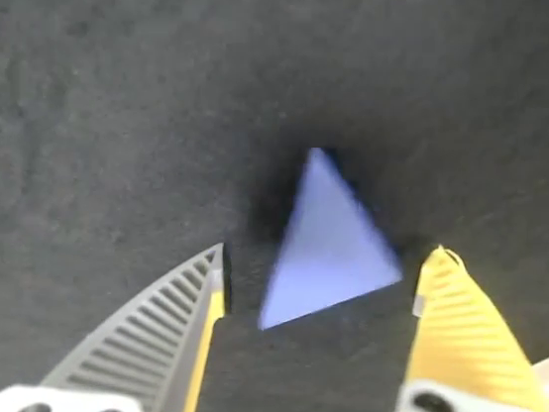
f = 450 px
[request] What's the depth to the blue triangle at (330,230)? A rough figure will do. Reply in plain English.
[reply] The range from the camera to the blue triangle at (330,230) is 5 inches.
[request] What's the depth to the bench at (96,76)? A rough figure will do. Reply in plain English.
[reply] The range from the camera to the bench at (96,76) is 4 inches.
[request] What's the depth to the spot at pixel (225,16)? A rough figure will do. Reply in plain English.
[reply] The range from the camera to the spot at pixel (225,16) is 4 inches.
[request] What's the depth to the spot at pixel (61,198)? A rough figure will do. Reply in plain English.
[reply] The range from the camera to the spot at pixel (61,198) is 5 inches.
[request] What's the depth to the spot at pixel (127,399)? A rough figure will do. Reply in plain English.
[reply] The range from the camera to the spot at pixel (127,399) is 3 inches.
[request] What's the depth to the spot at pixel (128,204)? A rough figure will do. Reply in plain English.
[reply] The range from the camera to the spot at pixel (128,204) is 5 inches.
